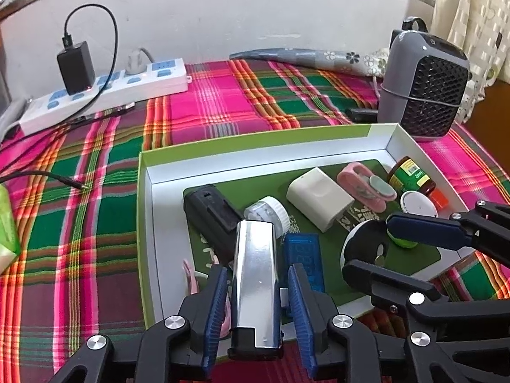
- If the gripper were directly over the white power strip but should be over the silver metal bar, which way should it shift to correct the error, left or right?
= right
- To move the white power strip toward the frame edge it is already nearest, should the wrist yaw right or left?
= right
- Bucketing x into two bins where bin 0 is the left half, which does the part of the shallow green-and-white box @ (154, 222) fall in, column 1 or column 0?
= column 0
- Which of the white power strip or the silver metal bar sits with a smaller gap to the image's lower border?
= the silver metal bar
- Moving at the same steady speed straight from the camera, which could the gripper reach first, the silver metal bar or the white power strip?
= the silver metal bar
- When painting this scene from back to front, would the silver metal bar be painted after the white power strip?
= yes
